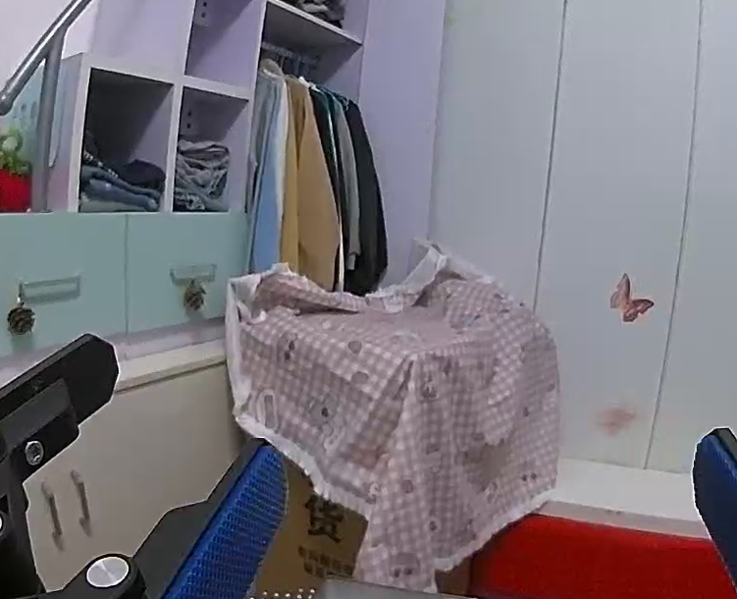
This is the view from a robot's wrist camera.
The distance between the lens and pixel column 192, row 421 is 1.215 metres.
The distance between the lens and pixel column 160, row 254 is 1.222 metres.
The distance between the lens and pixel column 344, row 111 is 1.659 metres.
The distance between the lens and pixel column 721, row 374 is 1.463 metres.
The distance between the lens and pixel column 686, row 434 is 1.529 metres.
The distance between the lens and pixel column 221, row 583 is 0.093 metres.
